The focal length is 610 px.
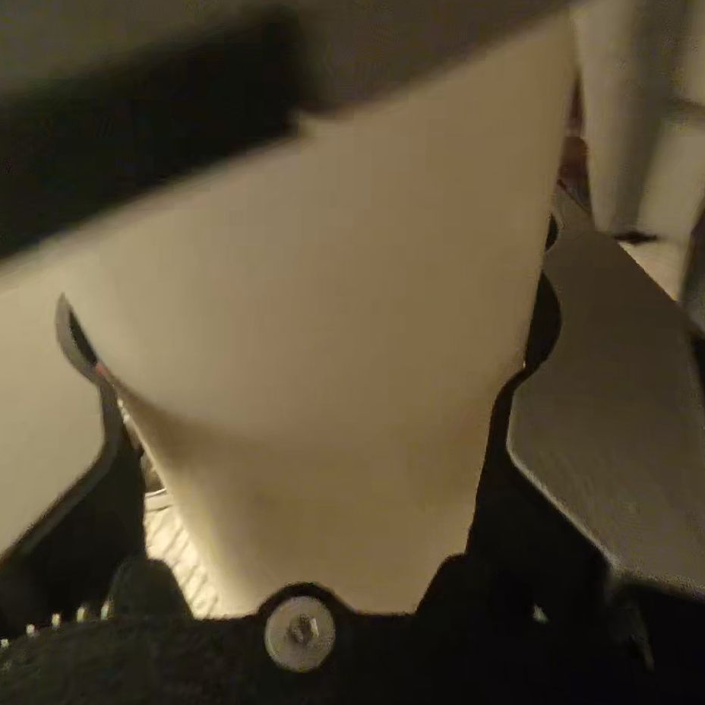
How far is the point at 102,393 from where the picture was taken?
80mm

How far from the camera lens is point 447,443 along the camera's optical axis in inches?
3.54

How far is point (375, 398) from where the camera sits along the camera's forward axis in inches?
2.98

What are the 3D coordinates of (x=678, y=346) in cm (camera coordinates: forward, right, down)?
(9.1, 4.6, -0.2)

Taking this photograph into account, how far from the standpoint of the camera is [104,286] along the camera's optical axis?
0.210 feet

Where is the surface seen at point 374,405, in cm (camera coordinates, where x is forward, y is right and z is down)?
(7.7, 0.2, 0.5)

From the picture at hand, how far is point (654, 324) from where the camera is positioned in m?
0.094

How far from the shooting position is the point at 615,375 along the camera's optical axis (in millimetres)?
86

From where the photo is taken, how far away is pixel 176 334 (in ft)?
0.218

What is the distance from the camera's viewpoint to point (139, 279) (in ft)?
0.200

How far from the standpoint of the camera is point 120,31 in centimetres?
3.5
